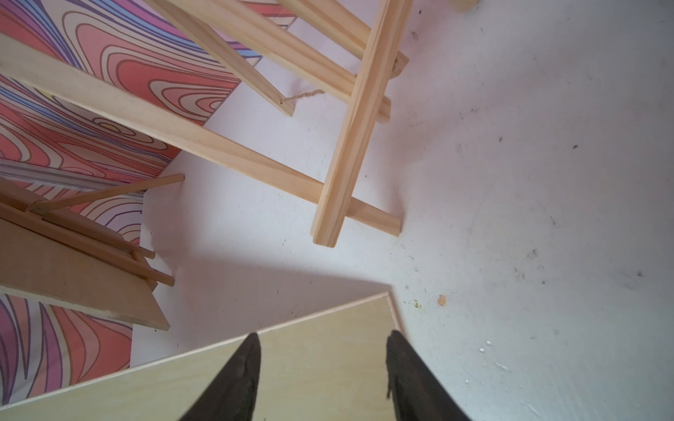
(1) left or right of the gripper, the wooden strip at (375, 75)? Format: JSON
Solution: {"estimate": "right"}
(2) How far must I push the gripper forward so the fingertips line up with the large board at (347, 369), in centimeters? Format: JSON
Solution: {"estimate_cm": 6.8}
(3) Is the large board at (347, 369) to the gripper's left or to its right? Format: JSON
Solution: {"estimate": "right"}
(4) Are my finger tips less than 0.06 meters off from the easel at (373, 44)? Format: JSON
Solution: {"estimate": false}
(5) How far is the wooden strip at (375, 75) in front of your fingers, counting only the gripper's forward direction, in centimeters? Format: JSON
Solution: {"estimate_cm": 8.9}
